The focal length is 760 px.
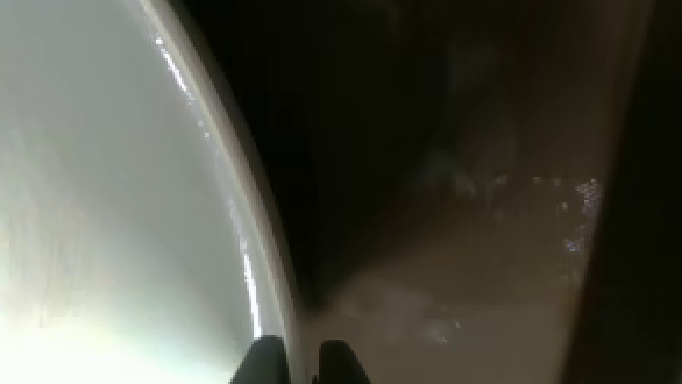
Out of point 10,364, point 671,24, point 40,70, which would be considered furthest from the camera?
point 10,364

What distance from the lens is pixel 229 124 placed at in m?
0.10

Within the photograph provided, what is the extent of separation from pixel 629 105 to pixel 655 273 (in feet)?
0.07

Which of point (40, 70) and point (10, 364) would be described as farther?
point (10, 364)

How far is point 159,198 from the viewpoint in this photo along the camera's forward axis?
10.4cm

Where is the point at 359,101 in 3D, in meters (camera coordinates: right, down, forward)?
(0.002, -0.011, 0.095)

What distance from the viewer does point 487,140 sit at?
9.2 centimetres

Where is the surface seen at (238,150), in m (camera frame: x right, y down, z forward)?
(-0.014, -0.006, 0.099)

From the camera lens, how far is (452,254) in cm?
10.1

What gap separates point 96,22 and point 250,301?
0.140 feet

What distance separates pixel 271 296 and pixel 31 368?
4.7 centimetres

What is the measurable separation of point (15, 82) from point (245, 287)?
43 millimetres

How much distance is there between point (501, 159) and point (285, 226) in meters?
0.03

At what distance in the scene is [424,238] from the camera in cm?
10.1

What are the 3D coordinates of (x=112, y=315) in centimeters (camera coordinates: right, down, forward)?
(-3.4, 1.8, 11.4)

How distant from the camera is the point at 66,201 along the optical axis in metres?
0.11

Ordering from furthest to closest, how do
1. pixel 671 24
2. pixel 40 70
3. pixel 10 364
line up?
pixel 10 364 > pixel 40 70 > pixel 671 24

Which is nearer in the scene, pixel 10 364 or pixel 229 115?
pixel 229 115

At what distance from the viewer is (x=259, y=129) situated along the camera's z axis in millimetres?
100

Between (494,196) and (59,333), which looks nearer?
(494,196)

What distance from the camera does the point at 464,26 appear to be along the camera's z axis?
0.285 feet

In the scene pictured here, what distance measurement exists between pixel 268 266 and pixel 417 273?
20 millimetres

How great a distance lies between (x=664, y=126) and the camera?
0.282 feet
